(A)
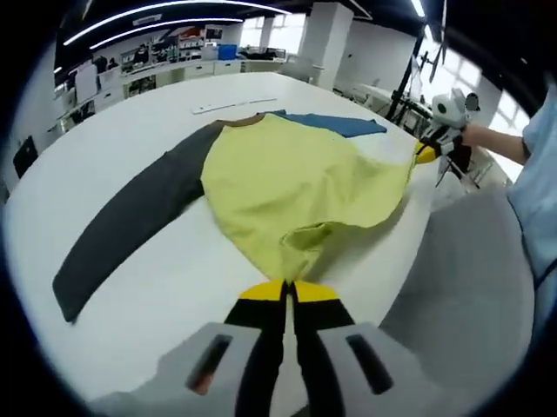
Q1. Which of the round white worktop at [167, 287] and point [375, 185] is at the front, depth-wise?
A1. round white worktop at [167, 287]

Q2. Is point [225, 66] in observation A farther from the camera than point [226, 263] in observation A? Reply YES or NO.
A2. YES

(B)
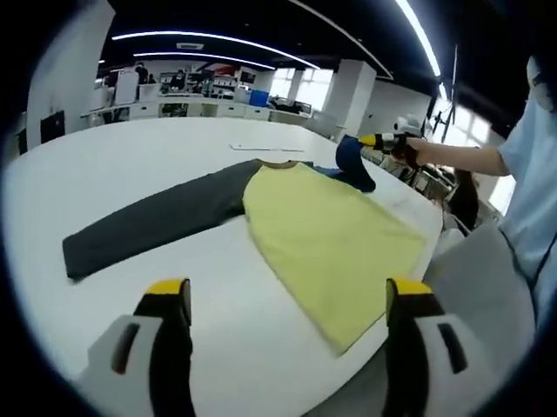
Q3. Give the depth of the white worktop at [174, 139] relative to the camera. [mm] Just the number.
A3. 500

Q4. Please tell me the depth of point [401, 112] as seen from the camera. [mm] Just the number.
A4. 3703

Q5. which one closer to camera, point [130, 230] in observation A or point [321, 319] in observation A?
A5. point [321, 319] in observation A

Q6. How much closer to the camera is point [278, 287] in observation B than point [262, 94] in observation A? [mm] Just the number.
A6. 378

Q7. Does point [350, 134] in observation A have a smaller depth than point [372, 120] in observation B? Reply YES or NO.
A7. YES

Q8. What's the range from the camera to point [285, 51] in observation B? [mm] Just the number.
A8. 3967

